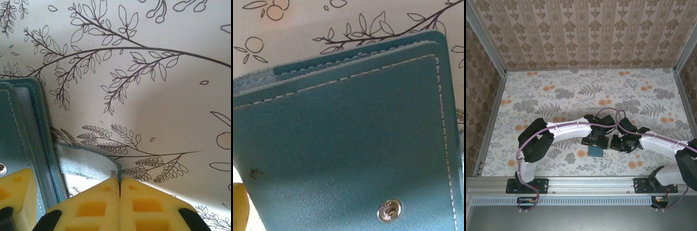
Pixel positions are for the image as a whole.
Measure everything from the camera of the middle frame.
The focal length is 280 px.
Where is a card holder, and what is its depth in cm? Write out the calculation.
Pixel: (342, 127)
Edges: (239, 174), (460, 145)
Apparent span = sqrt((460 - 239)**2 + (174 - 145)**2) = 223 px
Physical span ~ 7.0 cm
Depth = focal length * physical span / apparent span = 280 * 7.0 / 223 = 8.8 cm
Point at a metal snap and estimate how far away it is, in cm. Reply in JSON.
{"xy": [389, 209], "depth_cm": 9.4}
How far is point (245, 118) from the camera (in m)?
0.08
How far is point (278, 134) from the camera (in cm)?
7.9
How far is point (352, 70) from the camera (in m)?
0.08
